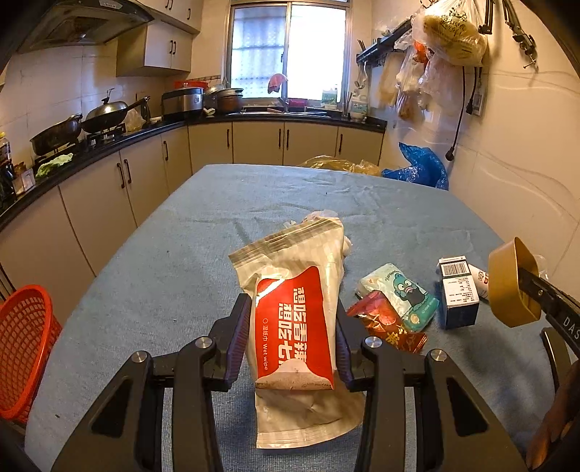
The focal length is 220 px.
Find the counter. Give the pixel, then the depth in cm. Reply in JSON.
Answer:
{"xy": [130, 140], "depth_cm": 82.2}

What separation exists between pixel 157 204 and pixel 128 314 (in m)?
1.246

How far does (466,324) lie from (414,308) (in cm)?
6.8

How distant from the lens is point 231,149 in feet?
4.866

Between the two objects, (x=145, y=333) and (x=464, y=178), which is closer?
(x=145, y=333)

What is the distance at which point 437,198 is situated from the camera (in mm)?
462

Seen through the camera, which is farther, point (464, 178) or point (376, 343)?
point (464, 178)

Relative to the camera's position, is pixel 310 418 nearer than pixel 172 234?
Yes

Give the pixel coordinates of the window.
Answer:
(290, 49)

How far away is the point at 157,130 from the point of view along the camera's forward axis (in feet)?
3.385

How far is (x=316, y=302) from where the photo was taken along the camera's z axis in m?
0.099

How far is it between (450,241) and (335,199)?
21.9 cm

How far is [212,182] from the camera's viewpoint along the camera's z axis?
1.398 feet

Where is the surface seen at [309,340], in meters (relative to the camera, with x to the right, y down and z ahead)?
(0.009, 0.041, 0.086)

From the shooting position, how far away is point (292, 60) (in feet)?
5.122

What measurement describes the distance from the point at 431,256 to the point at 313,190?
0.246 m

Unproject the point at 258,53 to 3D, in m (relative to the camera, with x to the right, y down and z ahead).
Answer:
(-0.288, -1.812, 1.573)

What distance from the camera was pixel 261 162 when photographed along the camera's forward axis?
60.53 inches

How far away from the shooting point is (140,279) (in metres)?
0.199
